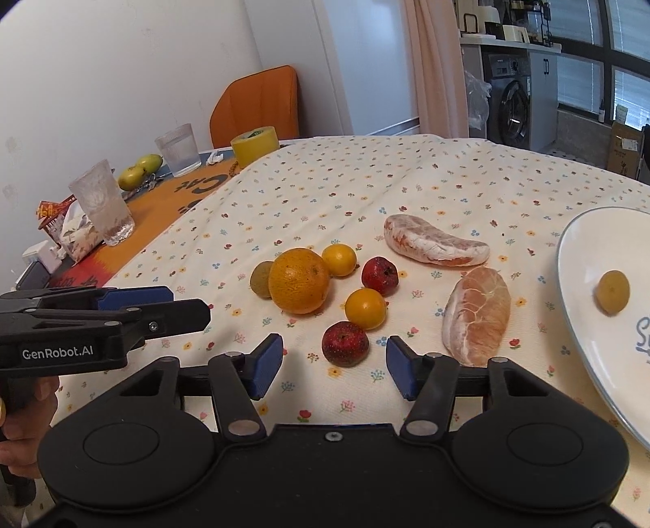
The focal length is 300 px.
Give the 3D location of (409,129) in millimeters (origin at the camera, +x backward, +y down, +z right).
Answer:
(-1043, -528, 285)

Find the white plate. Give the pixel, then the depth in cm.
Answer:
[588, 284], 15.0 cm

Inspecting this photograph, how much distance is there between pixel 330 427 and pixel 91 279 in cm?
44.1

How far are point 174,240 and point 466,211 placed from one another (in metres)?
0.324

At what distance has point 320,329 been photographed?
0.194 metres

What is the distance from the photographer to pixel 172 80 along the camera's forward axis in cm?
92.2

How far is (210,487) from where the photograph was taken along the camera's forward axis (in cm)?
3.8

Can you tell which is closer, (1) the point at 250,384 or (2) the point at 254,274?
(1) the point at 250,384

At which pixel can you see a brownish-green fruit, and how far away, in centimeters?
(261, 278), 21.6 centimeters

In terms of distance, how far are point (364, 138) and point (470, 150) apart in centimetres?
17.9

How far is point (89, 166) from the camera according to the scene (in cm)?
84.9

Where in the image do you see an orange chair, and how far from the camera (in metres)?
(255, 103), 1.014 metres

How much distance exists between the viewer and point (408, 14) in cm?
76.6

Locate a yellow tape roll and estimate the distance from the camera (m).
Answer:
(255,145), 0.458 m

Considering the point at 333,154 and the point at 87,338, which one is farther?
the point at 333,154

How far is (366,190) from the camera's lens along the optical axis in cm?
32.3

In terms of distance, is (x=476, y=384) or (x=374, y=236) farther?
(x=374, y=236)

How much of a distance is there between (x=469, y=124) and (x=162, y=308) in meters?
1.467

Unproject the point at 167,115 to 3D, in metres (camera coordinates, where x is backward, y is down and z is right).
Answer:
(-0.987, -0.624, -0.680)

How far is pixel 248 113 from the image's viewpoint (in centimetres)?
104.1

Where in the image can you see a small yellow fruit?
(613, 292)

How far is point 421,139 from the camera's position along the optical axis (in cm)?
41.9
